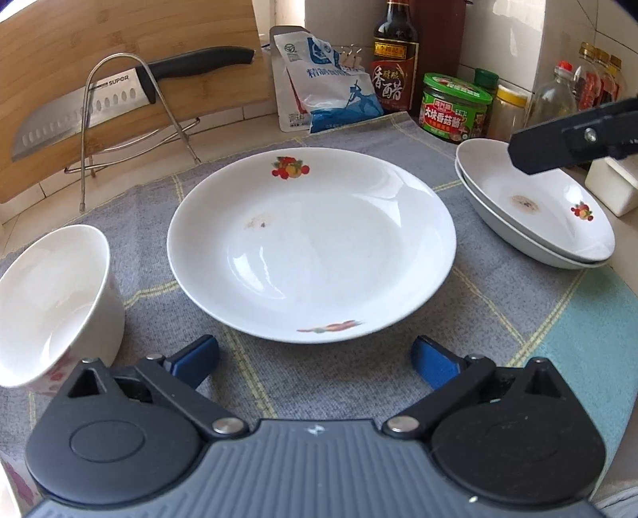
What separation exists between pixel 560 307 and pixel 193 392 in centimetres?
23.8

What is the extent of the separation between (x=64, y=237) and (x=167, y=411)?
15.8 centimetres

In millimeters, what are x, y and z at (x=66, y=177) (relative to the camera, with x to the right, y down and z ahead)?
(-350, -125, 296)

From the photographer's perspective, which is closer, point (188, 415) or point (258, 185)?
point (188, 415)

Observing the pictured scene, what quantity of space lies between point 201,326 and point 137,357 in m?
0.044

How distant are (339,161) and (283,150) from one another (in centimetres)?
4.9

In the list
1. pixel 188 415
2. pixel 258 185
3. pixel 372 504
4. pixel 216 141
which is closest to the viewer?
pixel 372 504

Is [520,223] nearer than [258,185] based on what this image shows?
Yes

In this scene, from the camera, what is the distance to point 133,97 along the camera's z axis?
0.230 m

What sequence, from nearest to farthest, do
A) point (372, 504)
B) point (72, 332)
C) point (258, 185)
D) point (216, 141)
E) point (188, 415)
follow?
point (372, 504)
point (188, 415)
point (72, 332)
point (258, 185)
point (216, 141)

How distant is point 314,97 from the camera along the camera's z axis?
1.102 feet

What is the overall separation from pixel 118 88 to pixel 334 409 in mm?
341

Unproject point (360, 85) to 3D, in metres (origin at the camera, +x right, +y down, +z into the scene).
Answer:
(0.061, -0.245, 0.346)

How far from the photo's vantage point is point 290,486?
43mm

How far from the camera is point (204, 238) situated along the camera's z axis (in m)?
0.188

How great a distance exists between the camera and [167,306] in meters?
0.169

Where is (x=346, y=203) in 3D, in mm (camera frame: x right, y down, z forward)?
(25, -50, 232)

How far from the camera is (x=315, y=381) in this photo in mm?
140

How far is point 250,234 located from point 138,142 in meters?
0.250

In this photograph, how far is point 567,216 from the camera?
0.232 m

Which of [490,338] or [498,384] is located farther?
[490,338]

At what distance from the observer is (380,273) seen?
0.597 feet

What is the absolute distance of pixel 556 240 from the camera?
20.8 centimetres
